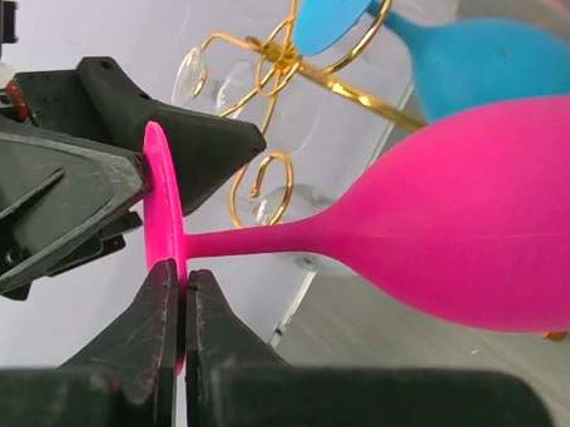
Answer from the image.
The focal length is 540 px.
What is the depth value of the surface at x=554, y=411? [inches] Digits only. 18.9
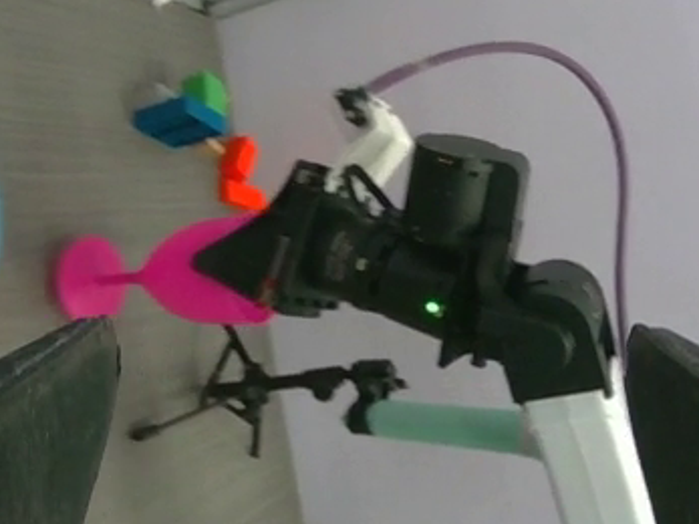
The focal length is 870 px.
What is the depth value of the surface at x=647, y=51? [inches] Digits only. 33.7
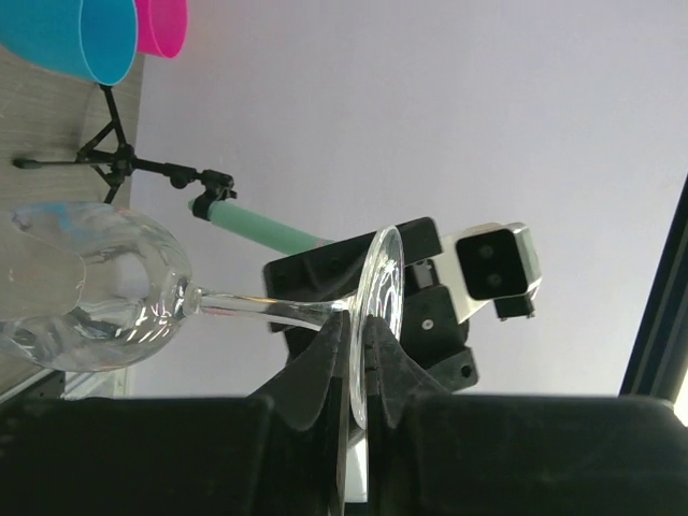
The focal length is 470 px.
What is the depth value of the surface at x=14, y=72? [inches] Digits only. 19.3
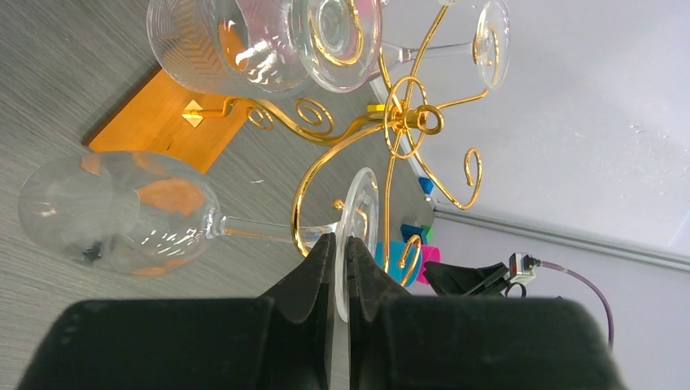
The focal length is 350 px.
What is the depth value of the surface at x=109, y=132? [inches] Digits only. 14.3
